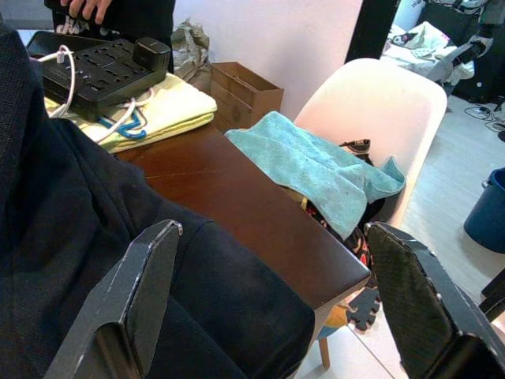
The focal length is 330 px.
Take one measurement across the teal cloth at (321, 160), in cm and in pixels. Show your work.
Physical size: about 25.6 cm
Edge pixels: (266, 115), (372, 201)
Apparent size = sqrt((372 - 266)^2 + (201 - 115)^2) = 136 px
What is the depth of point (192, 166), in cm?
40.0
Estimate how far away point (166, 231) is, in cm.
9.9
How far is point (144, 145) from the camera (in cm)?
42.2
